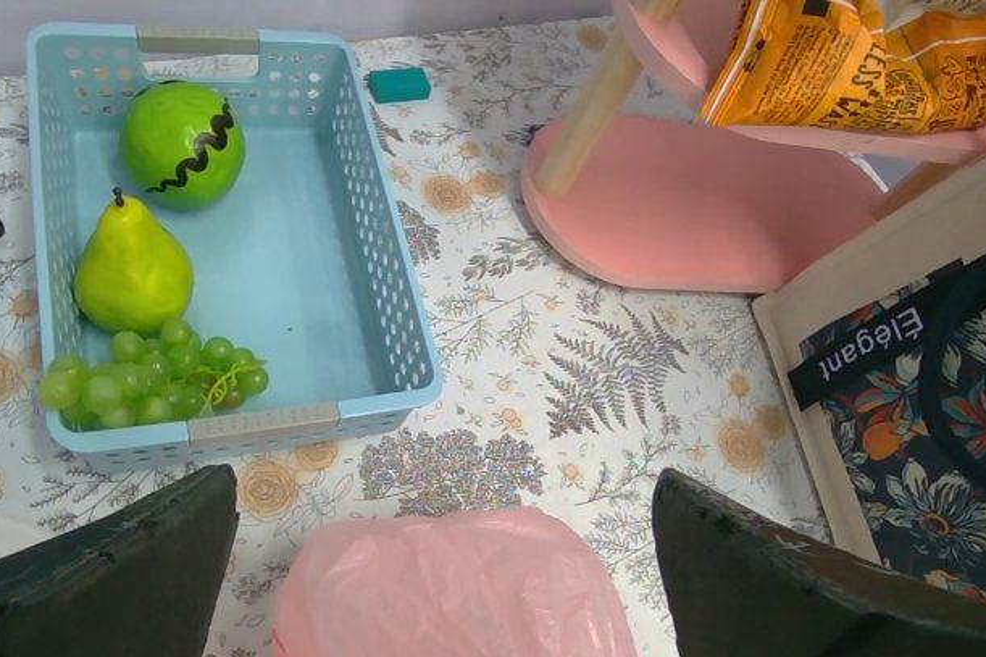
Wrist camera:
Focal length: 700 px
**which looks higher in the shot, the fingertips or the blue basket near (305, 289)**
The blue basket near (305, 289).

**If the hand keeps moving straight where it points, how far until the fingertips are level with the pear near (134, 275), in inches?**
~9.0 in.

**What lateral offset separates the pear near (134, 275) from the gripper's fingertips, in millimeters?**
181 mm to the left.

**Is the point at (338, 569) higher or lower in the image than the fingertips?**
Lower.

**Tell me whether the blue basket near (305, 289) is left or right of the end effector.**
Left.

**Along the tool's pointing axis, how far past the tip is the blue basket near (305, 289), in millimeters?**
~299 mm.

